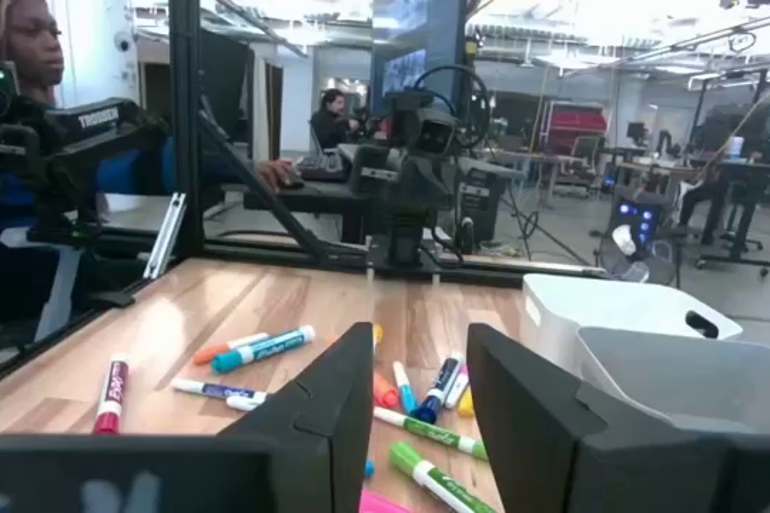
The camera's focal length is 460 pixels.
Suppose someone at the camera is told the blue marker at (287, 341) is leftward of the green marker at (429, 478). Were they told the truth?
Yes
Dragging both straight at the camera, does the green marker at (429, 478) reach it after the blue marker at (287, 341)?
No
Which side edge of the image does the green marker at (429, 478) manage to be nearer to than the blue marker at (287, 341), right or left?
Right
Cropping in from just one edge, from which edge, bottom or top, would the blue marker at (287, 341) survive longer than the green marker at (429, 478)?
Bottom
